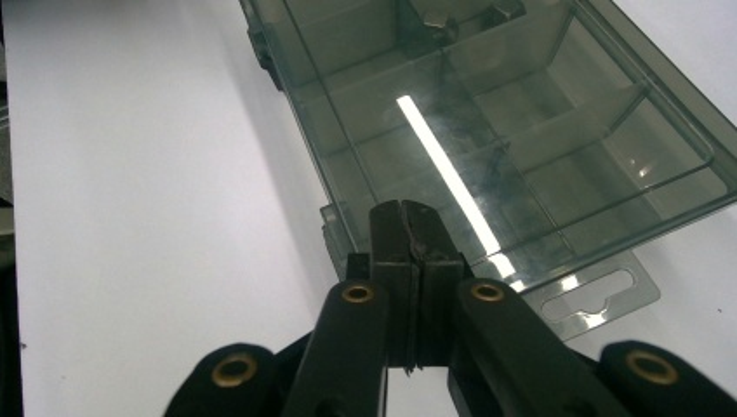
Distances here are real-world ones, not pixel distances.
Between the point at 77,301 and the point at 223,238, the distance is 0.07 m.
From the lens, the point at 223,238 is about 0.18 m away.
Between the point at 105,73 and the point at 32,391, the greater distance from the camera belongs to the point at 105,73.
